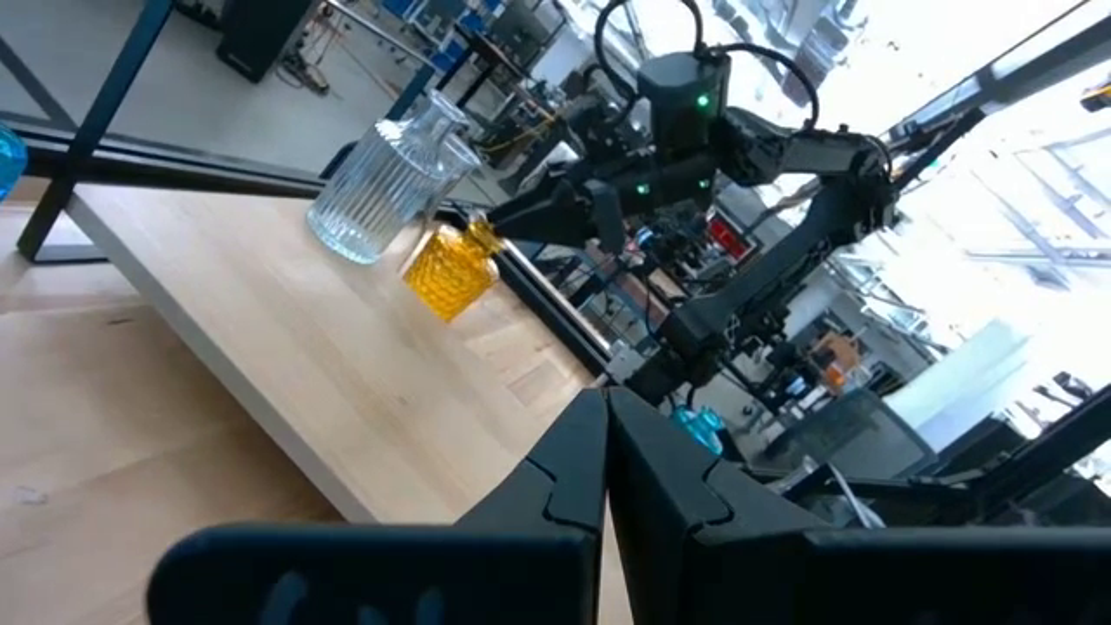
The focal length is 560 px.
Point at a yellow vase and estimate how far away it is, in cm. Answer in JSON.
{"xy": [453, 269], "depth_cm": 52.4}
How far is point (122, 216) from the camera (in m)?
0.27
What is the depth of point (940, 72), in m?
3.19
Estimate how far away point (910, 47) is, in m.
3.27
